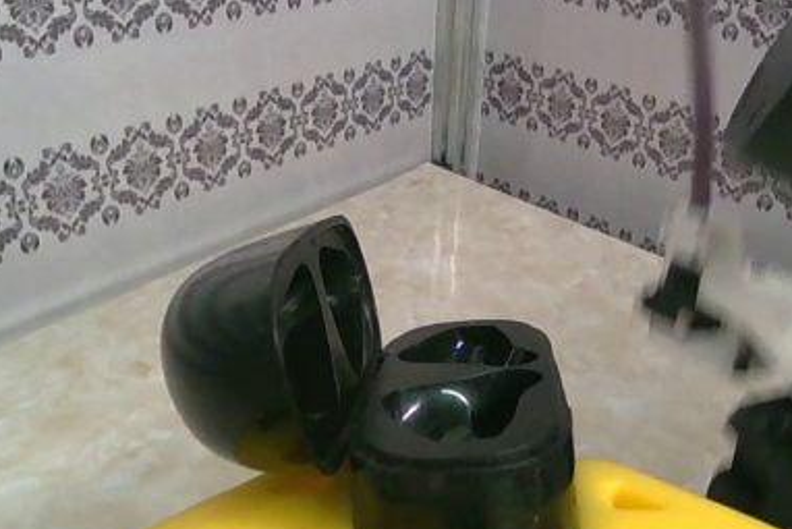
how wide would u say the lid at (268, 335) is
21 mm
